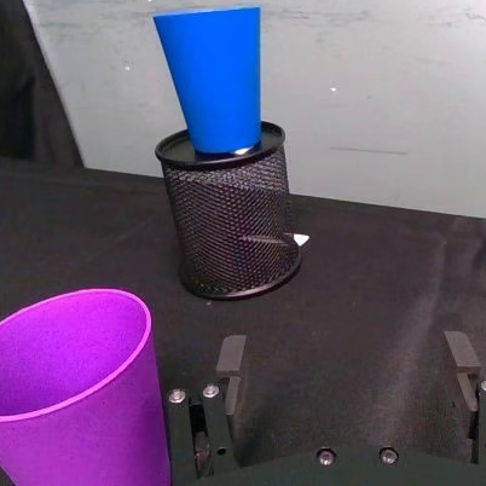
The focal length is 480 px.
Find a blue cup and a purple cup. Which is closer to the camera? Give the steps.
Blue cup: at (209, 45), depth: about 26.2 cm
Purple cup: at (57, 388), depth: about 19.1 cm
Compare the depths: 19.1 < 26.2
Answer: purple cup
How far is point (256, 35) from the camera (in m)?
0.28
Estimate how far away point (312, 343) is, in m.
0.27
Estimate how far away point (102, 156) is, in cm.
100.8
